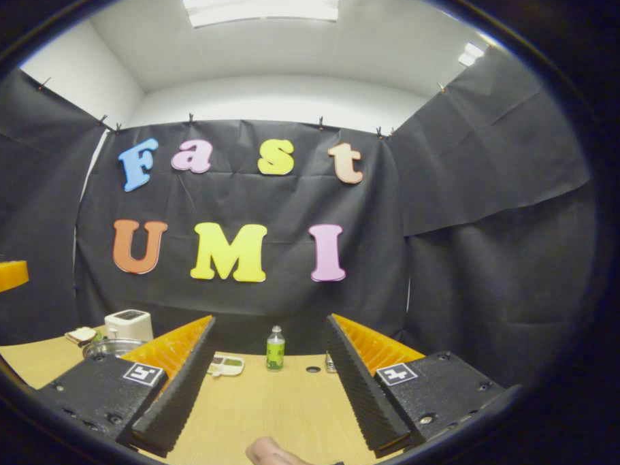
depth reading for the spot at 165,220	88.7 cm
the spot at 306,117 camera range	128.7 cm
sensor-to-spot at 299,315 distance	94.0 cm
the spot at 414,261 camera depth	101.1 cm
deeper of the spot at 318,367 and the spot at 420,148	The spot at 420,148
